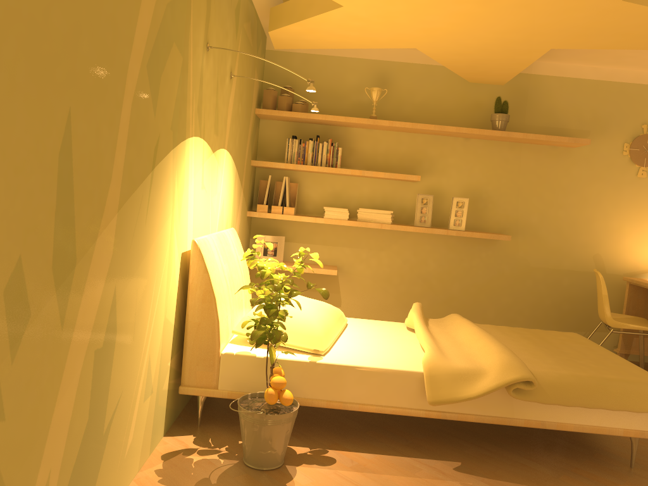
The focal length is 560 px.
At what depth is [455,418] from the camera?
8.47 ft

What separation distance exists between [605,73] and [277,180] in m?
2.83

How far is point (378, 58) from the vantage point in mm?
4601

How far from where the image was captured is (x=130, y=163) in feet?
5.92

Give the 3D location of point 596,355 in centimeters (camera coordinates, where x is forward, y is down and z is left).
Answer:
(301, 61, -146)

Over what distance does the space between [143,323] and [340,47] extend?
2.47 m

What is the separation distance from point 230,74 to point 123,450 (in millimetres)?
2138

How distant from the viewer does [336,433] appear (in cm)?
273

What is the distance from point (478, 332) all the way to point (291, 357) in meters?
1.08

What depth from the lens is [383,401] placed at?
8.48 feet

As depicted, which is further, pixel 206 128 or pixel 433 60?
pixel 433 60

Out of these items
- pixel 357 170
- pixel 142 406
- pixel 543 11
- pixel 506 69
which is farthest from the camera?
pixel 357 170

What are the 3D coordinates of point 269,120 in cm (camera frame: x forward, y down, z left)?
(465, -102, 45)

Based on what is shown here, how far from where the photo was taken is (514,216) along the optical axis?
4686 mm

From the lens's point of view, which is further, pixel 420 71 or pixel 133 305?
pixel 420 71

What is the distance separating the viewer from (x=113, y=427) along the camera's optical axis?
73.7 inches

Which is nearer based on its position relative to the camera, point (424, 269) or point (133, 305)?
point (133, 305)

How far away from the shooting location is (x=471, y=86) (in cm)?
461

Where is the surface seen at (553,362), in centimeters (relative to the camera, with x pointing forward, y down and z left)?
(280, 59, -114)

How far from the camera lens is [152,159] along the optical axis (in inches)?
79.4

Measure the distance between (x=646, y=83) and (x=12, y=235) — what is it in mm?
4912

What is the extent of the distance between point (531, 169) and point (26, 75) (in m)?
4.21

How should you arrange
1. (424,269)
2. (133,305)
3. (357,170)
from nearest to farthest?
1. (133,305)
2. (357,170)
3. (424,269)
